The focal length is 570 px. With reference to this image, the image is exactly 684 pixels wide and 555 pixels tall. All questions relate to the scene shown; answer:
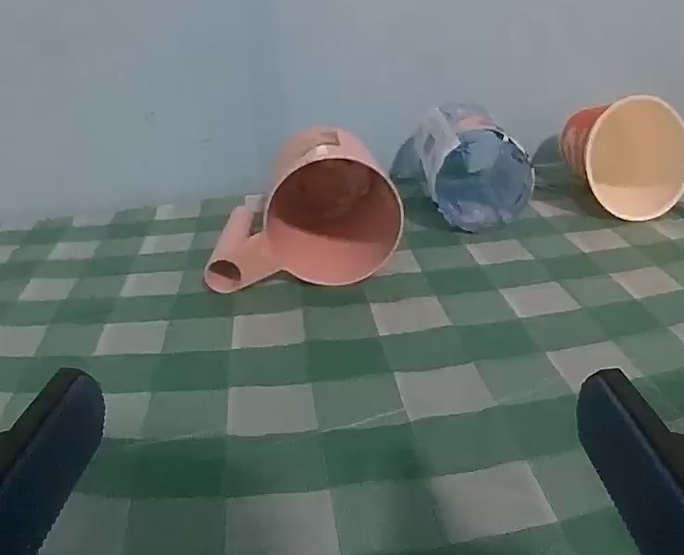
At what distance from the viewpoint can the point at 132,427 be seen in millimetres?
217

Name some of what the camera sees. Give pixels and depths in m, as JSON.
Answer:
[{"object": "crumpled blue paper cup", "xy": [471, 174], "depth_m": 0.351}, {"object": "pink plastic mug", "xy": [328, 211], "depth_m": 0.374}, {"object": "green checked tablecloth", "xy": [305, 415], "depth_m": 0.224}, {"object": "orange paper cup", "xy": [633, 156], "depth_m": 0.373}]

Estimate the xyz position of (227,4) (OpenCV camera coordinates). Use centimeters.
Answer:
(-8.8, -20.7, 39.2)

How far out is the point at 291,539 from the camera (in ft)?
0.554

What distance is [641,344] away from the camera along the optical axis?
0.800ft

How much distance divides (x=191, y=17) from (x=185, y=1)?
1.4cm

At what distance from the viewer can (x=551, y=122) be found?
48.0 centimetres

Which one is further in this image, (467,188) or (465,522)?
(467,188)

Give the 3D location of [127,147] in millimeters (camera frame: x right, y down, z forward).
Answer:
(-174, -102, 428)

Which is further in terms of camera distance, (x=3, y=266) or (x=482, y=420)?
(x=3, y=266)

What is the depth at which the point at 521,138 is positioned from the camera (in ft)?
1.579

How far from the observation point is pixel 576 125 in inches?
15.74

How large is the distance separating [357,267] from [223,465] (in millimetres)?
156

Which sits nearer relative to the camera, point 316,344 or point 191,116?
point 316,344

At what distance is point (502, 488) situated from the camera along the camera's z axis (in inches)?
7.17

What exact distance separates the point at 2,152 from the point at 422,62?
36.3 centimetres

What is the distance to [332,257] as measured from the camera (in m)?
0.338
